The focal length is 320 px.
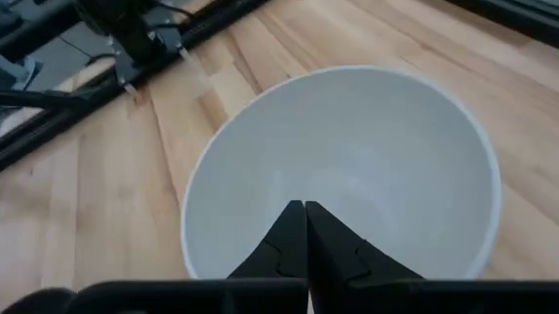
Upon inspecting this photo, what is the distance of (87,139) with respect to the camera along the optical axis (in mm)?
489

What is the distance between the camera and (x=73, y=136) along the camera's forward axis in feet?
1.676

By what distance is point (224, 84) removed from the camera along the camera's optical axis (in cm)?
44.2

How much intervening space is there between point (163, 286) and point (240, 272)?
0.027 m

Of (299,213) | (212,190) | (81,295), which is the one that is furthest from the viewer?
(212,190)

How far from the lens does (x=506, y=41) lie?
1.024 feet

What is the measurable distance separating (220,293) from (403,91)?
16.6 centimetres

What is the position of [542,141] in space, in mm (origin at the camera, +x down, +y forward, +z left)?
(-12, 245, -206)

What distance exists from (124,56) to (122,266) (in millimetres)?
372

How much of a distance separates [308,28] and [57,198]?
0.422m

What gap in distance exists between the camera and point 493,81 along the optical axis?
0.957ft

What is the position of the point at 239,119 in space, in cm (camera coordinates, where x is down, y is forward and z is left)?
(-2.4, 20.0, 2.5)

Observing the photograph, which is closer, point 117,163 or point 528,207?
point 528,207

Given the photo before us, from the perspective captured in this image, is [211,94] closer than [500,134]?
No

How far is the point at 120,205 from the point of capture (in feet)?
1.237

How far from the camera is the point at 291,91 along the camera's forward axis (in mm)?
204

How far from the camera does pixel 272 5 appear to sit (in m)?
0.523
